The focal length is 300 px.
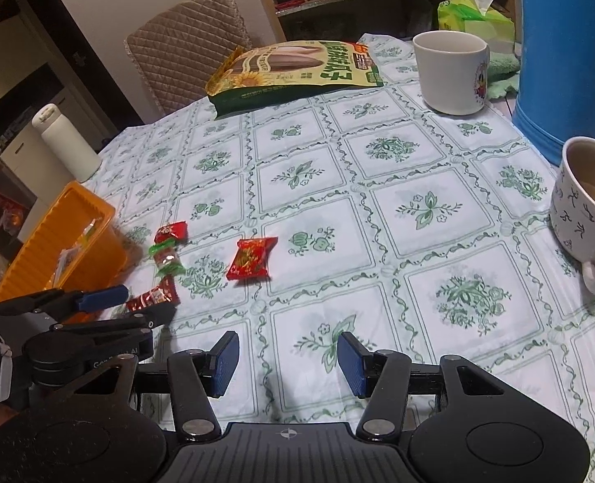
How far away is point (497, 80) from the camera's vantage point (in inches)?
11.92

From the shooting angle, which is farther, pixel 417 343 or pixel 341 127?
pixel 341 127

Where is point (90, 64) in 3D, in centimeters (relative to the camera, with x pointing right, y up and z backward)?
(-198.7, 178.5, -213.2)

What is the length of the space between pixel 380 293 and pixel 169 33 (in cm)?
113.2

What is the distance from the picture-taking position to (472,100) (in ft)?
0.879

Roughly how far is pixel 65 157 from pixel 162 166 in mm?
275

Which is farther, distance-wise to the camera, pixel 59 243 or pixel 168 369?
pixel 59 243

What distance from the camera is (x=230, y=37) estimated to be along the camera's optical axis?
35.04 inches

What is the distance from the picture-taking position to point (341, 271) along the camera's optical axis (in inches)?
8.85

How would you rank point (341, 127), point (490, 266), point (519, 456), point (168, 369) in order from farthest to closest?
point (341, 127), point (490, 266), point (168, 369), point (519, 456)

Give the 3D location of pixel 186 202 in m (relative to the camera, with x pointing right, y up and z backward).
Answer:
(-0.126, 0.046, -0.336)

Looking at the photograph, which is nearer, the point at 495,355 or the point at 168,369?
the point at 168,369

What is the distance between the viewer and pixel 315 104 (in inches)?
15.06

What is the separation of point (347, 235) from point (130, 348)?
17.9 cm

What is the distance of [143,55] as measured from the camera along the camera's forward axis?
0.872 m

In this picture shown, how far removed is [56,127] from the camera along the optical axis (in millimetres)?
422

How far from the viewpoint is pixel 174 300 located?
25.0cm

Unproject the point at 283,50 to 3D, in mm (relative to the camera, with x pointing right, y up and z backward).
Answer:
(-21, 326, -452)

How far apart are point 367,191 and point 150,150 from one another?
386 mm

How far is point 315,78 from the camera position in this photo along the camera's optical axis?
39.1 cm

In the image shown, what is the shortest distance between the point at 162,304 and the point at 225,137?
0.839 ft

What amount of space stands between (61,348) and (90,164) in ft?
1.722

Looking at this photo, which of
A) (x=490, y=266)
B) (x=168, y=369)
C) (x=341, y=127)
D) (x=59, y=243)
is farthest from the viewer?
(x=59, y=243)
